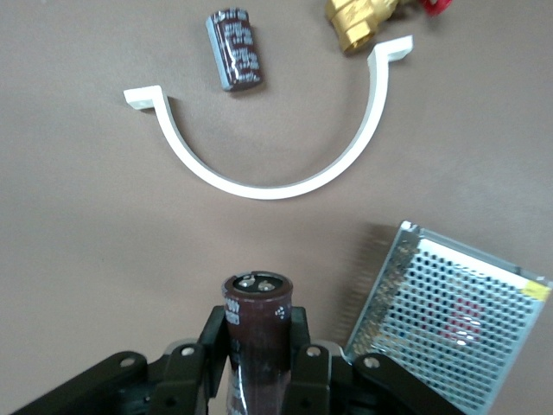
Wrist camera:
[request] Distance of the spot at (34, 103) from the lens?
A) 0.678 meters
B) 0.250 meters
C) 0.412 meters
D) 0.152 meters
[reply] B)
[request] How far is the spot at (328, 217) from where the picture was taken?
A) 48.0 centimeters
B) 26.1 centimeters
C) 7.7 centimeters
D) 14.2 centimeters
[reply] B)
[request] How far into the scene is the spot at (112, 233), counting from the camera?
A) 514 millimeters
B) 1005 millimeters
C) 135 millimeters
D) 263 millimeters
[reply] D)
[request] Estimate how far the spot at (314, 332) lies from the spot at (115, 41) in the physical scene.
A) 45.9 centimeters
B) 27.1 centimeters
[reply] B)
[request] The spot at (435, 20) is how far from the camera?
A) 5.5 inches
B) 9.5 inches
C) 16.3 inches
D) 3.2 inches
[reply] B)
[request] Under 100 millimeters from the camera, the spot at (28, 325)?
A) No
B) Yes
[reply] A)
